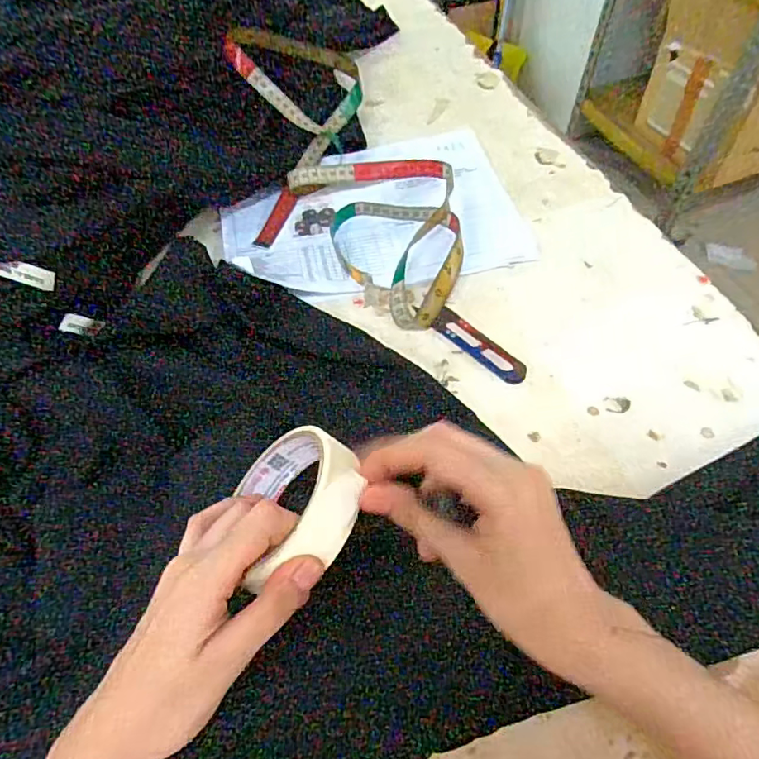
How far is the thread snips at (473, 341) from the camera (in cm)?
47.1
